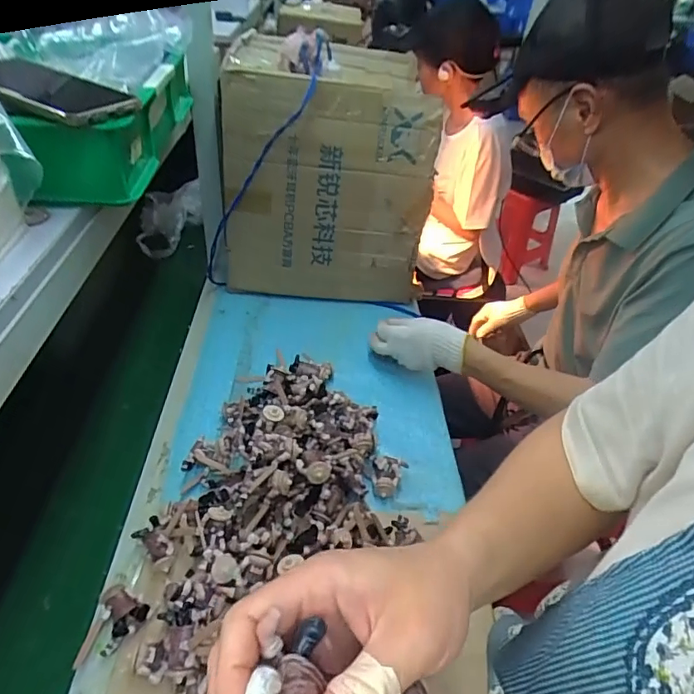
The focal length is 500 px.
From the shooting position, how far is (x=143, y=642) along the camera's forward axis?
0.510 m

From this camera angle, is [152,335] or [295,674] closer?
[295,674]

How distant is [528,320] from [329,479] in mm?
874

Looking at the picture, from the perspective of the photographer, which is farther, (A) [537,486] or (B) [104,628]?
(B) [104,628]

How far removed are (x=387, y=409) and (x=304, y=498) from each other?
0.256 m

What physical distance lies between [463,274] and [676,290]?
98.8cm

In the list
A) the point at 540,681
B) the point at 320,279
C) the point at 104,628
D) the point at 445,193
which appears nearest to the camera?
the point at 540,681

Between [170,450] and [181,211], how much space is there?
0.644m

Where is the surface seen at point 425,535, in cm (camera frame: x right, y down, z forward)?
(10.3, 24.6, 65.4)

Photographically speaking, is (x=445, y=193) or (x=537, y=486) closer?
(x=537, y=486)

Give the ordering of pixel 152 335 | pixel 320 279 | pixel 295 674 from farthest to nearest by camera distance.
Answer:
pixel 320 279 → pixel 152 335 → pixel 295 674

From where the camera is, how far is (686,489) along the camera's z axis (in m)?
0.231

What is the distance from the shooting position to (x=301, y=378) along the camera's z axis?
2.529ft

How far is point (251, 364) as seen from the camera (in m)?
0.845

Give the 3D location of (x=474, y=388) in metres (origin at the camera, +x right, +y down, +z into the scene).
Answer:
(0.275, 0.090, 1.079)

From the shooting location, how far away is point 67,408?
849mm

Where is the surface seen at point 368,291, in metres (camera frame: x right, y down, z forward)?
(0.045, -0.113, 1.024)

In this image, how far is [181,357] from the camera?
2.903 feet

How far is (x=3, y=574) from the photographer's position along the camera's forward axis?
0.766 m

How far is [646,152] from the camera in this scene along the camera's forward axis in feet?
2.523

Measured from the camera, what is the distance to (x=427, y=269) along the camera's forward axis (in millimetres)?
1537

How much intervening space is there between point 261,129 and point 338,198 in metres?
0.175

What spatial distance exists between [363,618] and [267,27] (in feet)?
7.485
